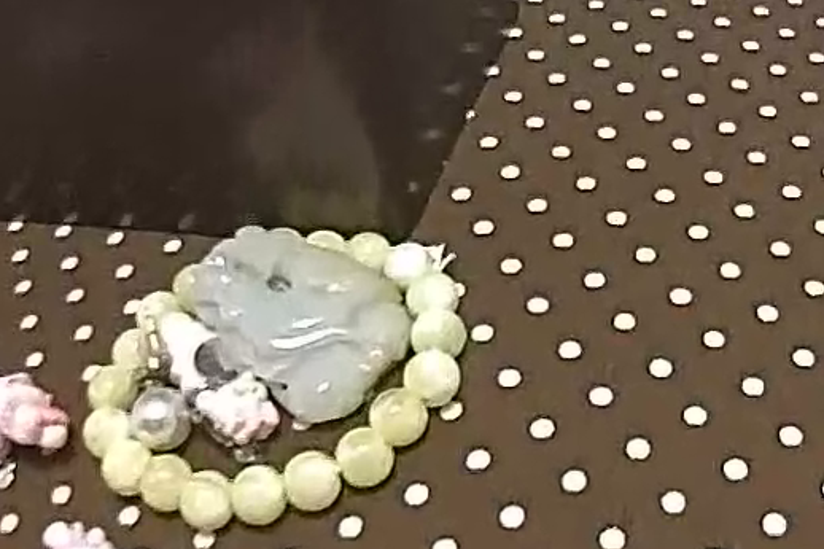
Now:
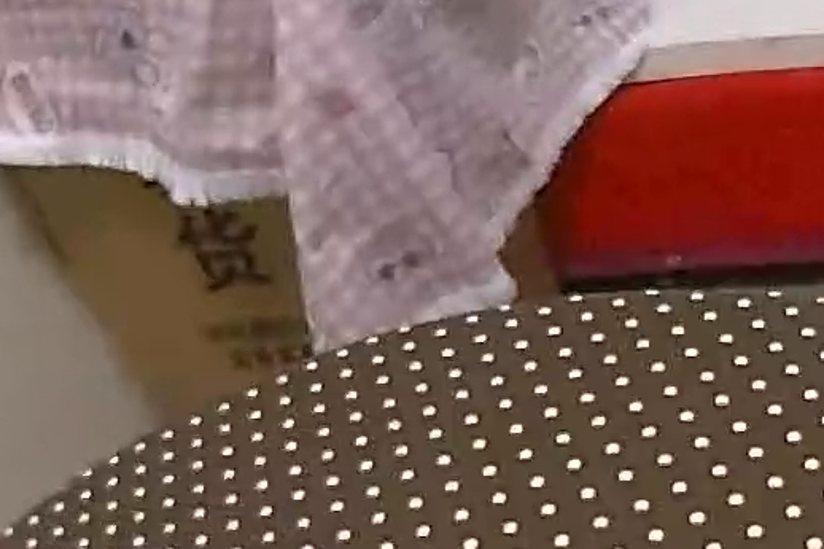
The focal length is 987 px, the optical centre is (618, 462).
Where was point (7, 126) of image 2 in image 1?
out of view
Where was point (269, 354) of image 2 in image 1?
hidden
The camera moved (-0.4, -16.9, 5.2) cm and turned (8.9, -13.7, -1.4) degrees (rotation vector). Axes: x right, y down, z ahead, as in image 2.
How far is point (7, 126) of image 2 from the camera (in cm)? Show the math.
Match in image 1: out of view, so can't triangulate
Depth by eye ≈ 79.6 cm
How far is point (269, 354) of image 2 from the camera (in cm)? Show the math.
Match in image 1: hidden, so can't triangulate
Depth by eye ≈ 106.3 cm
